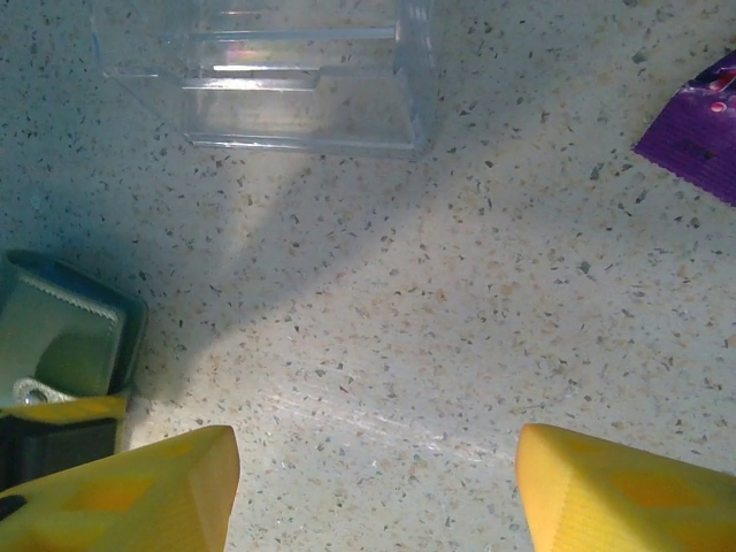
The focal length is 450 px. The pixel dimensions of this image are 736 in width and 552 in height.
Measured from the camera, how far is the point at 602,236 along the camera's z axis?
151 millimetres

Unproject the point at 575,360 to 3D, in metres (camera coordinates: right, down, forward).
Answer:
(0.073, 0.028, 0.159)

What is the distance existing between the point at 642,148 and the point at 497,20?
64 mm

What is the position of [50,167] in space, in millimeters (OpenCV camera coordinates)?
(-156, -55, 218)

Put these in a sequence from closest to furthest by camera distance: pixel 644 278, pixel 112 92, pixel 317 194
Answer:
pixel 644 278, pixel 317 194, pixel 112 92

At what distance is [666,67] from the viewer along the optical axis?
0.14 metres

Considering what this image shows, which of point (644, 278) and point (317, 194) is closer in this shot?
point (644, 278)

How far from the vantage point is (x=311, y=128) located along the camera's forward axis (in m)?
0.17

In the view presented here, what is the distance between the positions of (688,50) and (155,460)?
0.581 ft

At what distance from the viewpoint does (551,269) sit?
157 mm

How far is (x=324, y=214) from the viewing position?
0.18 meters

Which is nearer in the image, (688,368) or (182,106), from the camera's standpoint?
(688,368)

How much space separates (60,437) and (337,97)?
155 mm

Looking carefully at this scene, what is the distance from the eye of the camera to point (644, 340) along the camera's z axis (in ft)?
0.50

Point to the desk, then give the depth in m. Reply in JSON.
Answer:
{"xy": [460, 288], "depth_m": 0.168}

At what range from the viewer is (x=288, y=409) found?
0.651ft

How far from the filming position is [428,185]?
16.5 cm

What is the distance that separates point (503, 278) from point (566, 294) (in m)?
0.02
